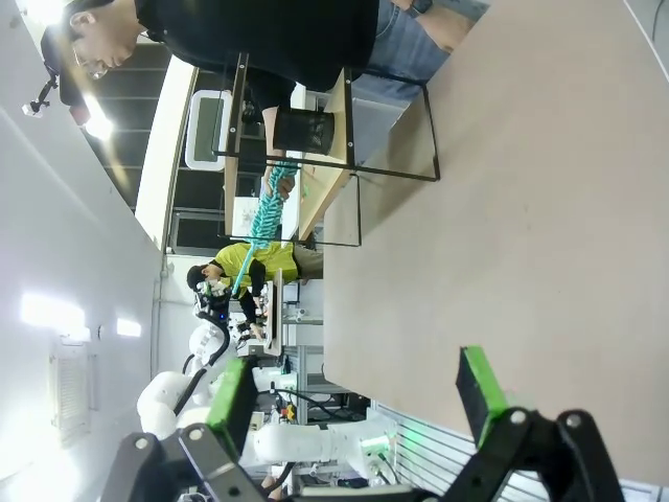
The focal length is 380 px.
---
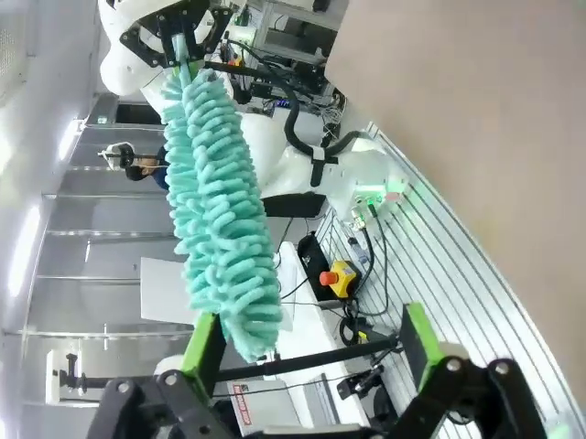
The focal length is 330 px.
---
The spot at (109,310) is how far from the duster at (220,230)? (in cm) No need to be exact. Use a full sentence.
The 3D distance between the duster at (220,230) and the spot at (109,310) comes to 275cm.
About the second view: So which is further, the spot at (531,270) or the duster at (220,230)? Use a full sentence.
Between the spot at (531,270) and the duster at (220,230), the greater distance from the camera belongs to the spot at (531,270).
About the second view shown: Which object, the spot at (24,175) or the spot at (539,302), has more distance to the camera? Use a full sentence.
Comparing the spot at (24,175) with the spot at (539,302), the object at greater depth is the spot at (24,175).
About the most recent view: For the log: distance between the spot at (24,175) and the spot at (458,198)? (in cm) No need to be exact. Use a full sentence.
Between the spot at (24,175) and the spot at (458,198), the distance is 339cm.
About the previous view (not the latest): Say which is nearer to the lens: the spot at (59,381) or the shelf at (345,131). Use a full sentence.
Weighing the spot at (59,381) against the shelf at (345,131) for camera distance, the nearer is the shelf at (345,131).
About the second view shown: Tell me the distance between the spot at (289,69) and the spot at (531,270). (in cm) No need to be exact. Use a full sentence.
Going straight from the spot at (289,69) to the spot at (531,270) covers 227cm.
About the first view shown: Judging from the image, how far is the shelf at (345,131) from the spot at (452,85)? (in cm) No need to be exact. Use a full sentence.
Between the shelf at (345,131) and the spot at (452,85), the distance is 20cm.
